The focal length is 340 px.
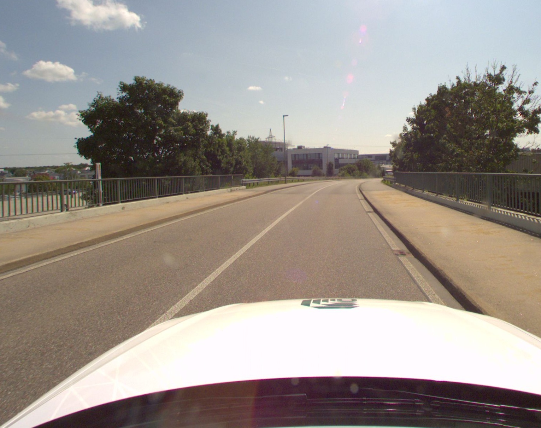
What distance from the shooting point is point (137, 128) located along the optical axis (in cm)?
2435

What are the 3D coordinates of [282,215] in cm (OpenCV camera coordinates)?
(46, 4, 1180)

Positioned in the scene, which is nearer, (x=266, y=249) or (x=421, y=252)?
(x=421, y=252)

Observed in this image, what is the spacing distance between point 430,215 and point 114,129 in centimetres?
2103

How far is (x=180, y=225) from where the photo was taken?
10.2 metres

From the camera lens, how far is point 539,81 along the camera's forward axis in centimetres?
1509

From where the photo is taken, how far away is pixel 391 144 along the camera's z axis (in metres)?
73.2

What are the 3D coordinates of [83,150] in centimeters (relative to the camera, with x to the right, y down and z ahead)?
(-1166, -413, 2356)

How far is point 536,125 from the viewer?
15.9 meters

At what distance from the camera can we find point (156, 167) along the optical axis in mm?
22913

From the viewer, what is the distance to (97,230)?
8.93 m

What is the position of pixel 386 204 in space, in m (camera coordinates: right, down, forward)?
(4.50, -0.33, 12.82)

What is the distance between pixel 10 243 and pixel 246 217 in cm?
584

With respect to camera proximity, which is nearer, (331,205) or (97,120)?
(331,205)

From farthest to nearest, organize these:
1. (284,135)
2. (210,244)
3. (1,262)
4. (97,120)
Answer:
(284,135) > (97,120) > (210,244) > (1,262)

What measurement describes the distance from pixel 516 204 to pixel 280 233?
556cm

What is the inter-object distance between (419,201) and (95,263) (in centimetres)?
1148

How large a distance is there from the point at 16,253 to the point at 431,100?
26.1m

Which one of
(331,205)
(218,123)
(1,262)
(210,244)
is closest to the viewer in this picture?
(1,262)

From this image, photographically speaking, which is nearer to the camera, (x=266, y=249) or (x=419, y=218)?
(x=266, y=249)

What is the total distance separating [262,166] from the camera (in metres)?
41.7

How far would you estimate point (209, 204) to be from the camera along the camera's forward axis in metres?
14.9

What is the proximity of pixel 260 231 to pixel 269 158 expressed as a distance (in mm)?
33255
